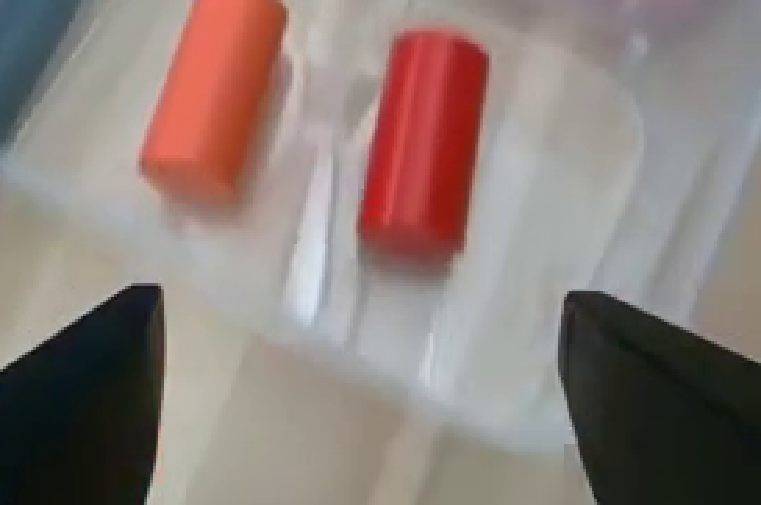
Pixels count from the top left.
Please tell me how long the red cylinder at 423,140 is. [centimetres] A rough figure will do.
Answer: 7 centimetres
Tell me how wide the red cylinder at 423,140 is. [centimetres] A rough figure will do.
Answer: 3 centimetres
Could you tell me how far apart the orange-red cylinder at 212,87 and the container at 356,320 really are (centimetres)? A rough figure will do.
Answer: 8 centimetres
